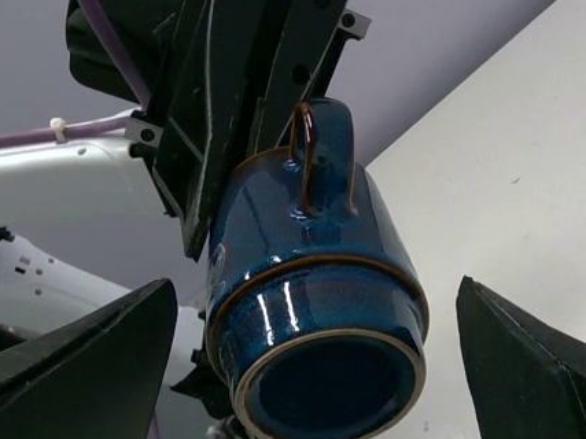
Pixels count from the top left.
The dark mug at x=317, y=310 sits 2.1 cm from the gripper's fingertips.
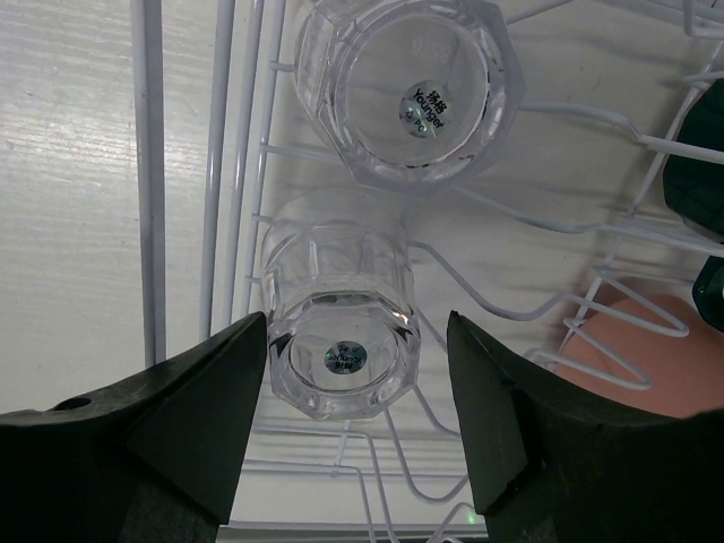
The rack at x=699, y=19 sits 19.6 cm from the gripper's fingertips.
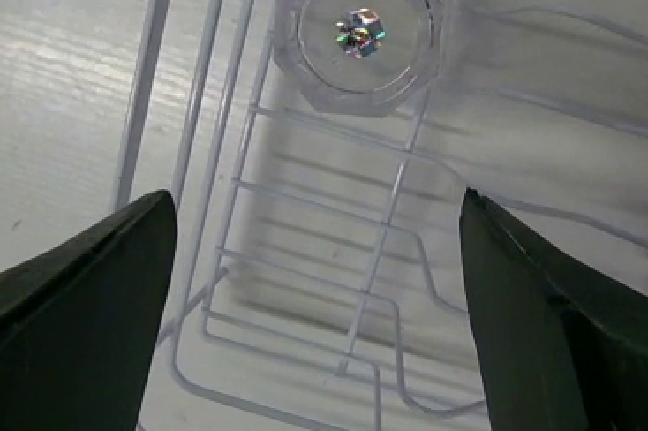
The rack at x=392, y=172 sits 14.5 cm from the gripper's fingertips.
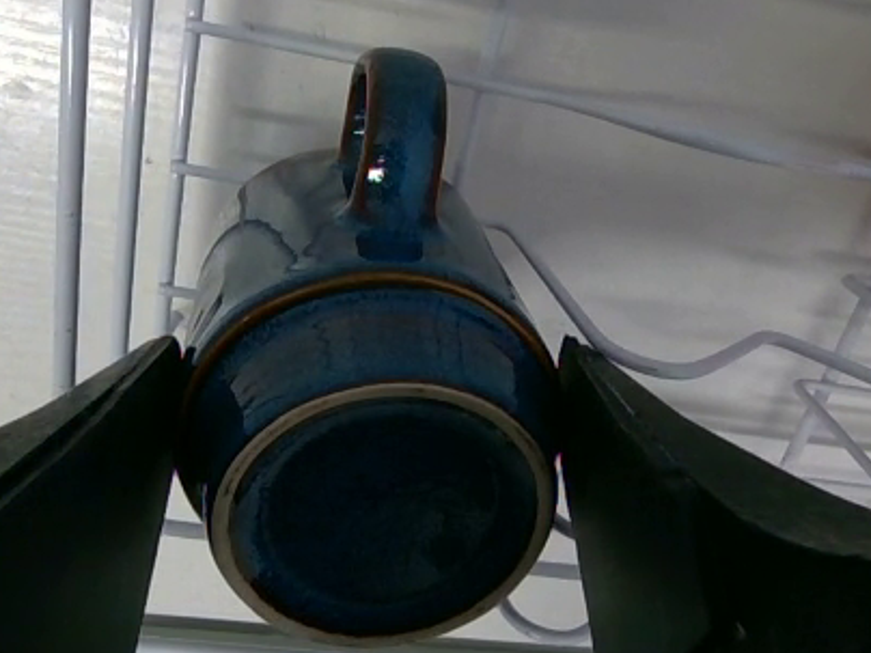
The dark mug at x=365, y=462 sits 3.4 cm from the gripper's fingertips.
